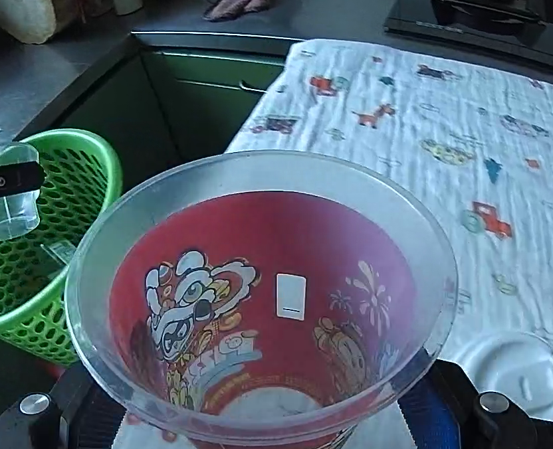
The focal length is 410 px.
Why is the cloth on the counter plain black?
The cloth isn't plain black; it's white with colorful little pictures of things like vehicles and animals.

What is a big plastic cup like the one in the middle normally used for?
A cup like that is normally used for holding drinks or snacks such as popcorn.

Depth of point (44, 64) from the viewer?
641 millimetres

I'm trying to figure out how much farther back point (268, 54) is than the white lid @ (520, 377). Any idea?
382 millimetres

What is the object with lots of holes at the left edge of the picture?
It's a green plastic basket.

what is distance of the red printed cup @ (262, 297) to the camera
134 millimetres

